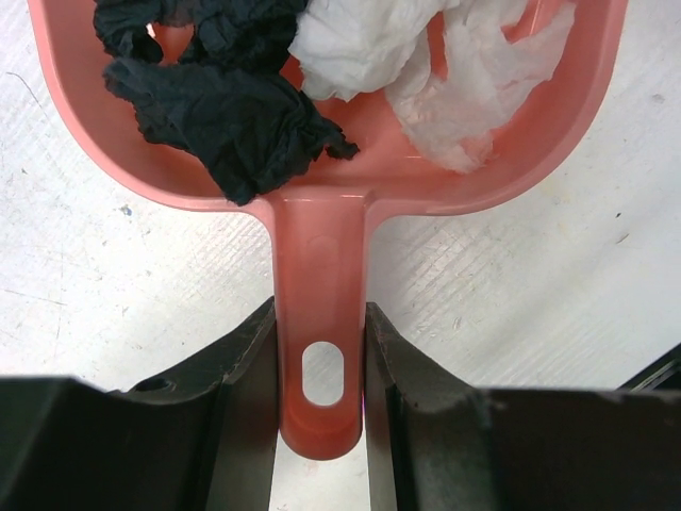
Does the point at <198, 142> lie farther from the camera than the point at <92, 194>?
no
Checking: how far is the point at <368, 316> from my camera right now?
The distance between the camera and the point at <368, 316> comes out to 4.9 inches.
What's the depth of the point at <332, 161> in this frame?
The distance from the camera to the point at <332, 161> is 5.1 inches.
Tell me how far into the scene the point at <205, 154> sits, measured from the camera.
The picture puts the point at <205, 154> at a depth of 3.7 inches.
